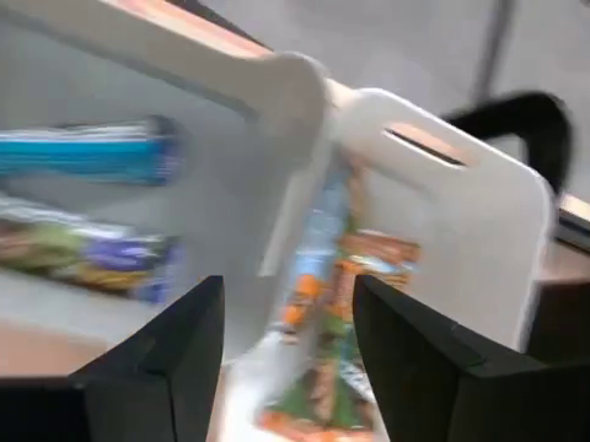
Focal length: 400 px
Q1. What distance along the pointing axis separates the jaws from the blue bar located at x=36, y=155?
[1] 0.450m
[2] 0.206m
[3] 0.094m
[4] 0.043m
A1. [3] 0.094m

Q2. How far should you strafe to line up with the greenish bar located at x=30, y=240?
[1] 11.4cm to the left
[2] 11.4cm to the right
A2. [1] 11.4cm to the left

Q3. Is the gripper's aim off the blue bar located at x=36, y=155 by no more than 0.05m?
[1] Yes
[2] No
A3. [2] No

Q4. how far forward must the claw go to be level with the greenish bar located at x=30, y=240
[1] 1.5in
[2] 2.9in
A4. [2] 2.9in

